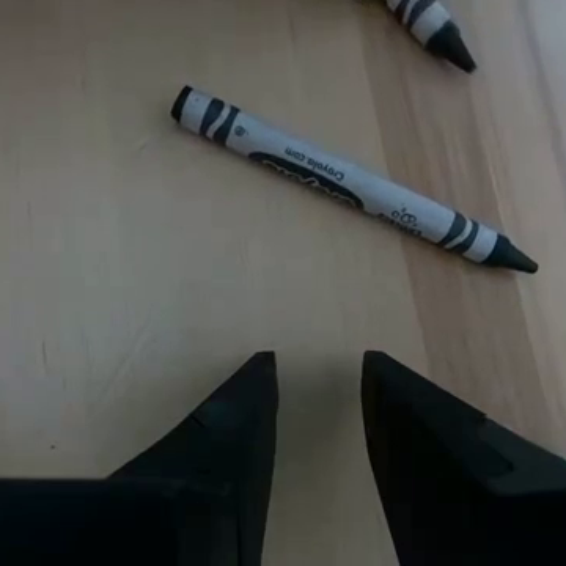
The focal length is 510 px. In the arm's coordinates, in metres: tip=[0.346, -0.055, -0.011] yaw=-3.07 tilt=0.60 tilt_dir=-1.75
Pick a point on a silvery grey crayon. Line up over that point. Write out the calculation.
Silvery grey crayon: at (214, 118)
Spot straight below the gripper: (316, 372)
Offset right in the image ≈ -0.023 m
Offset up in the image ≈ 0.054 m
Image right, in the arm's axes = (cos(yaw), sin(yaw)) = (cos(-3.07), sin(-3.07)) = (-0.997, -0.072)
Image up, in the arm's axes = (-sin(yaw), cos(yaw)) = (0.072, -0.997)
Move = offset right × image right + offset up × image up = -0.023 × (-0.997, -0.072) + 0.054 × (0.072, -0.997) = (0.027, -0.052) m
Target = tip + move = (0.346, -0.055) + (0.027, -0.052) = (0.373, -0.107) m
Length of the move = √(0.027² + (-0.052)²) = 0.059 m
Already lined up (within 0.02 m)? 0.059 ≥ 0.02, so no
